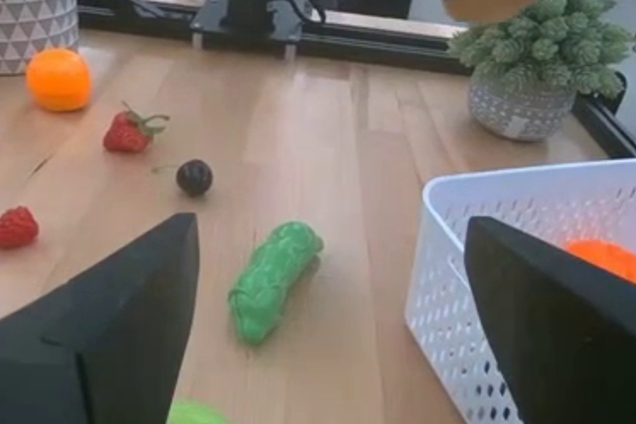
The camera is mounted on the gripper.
### Measuring each object's horizontal distance from the right edge of the image, which is closer, the dark ball or the orange toy pumpkin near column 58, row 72?
the dark ball

### Which way should the camera pan to bring the dark ball to the centre of the view, left or right?
left

